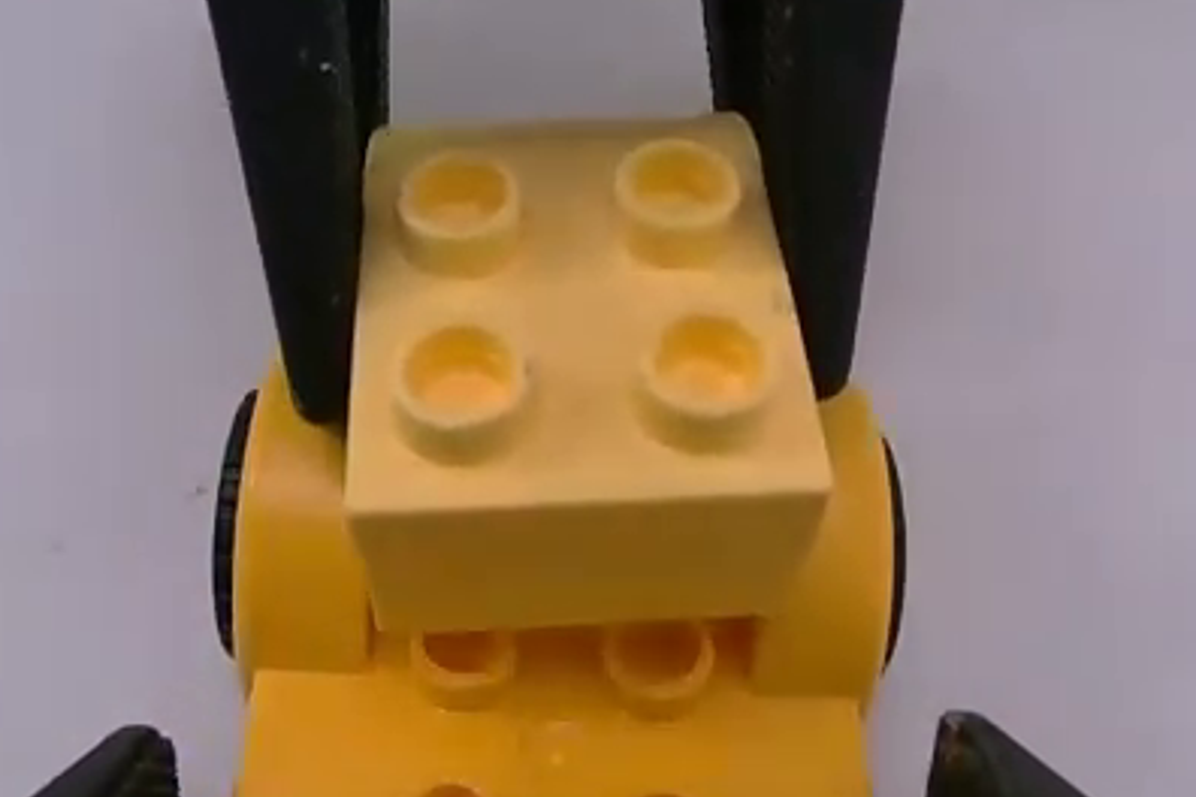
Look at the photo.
How wide is the block at pixel (587, 372) where the fingers would close on it?
Answer: 3.3 cm
